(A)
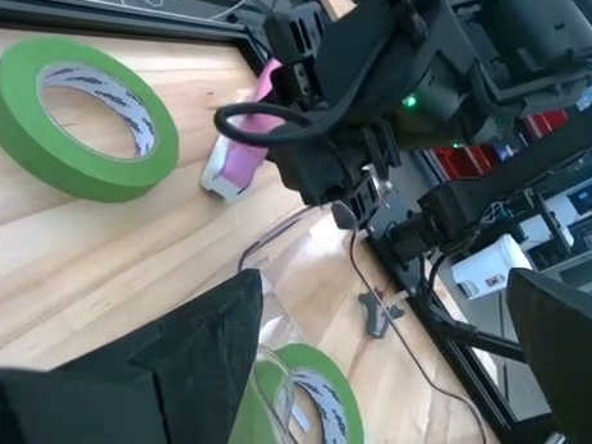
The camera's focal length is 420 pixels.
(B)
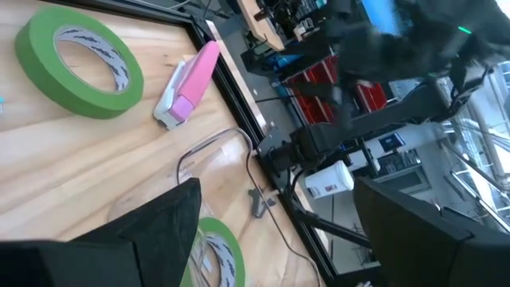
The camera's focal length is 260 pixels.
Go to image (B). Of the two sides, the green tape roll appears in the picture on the left.
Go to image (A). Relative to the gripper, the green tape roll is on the left.
